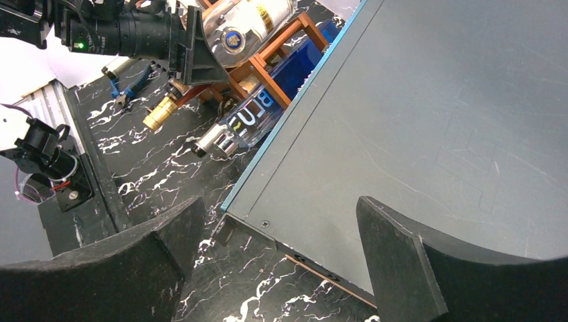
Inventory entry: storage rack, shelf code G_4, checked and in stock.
what sideways move puts the gripper in line with the point at pixel [258, 111]? (in centimetres) Format: JSON Count right as positive. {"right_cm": -4.1}
How far forward along the gripper's axis does the point at pixel [258, 111] sit relative to the gripper's fingertips? (in centimetres) Format: JSON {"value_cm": 32.8}
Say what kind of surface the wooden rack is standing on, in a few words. a black marbled surface
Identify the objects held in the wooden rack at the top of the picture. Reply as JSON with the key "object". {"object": "bottles"}
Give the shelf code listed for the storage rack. G_4
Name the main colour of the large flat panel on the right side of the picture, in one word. gray
